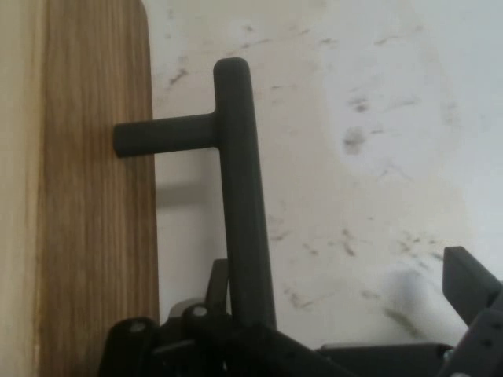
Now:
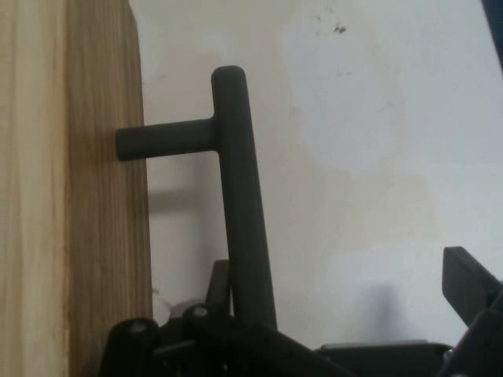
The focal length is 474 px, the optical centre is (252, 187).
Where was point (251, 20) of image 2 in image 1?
out of view
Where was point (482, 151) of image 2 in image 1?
out of view
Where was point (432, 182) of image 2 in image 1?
out of view
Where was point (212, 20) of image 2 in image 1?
out of view
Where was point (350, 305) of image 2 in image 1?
out of view
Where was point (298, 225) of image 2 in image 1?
out of view
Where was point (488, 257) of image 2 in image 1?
out of view
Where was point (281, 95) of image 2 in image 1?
out of view
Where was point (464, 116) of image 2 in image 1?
out of view
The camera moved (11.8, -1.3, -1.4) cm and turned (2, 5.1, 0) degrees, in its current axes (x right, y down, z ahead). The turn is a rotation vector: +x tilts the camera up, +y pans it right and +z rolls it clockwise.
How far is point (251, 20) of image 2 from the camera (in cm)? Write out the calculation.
Same point in image 1: out of view, so can't triangulate
Depth ≈ 29.1 cm
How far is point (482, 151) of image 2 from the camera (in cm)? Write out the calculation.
Same point in image 1: out of view, so can't triangulate
Depth ≈ 26.1 cm
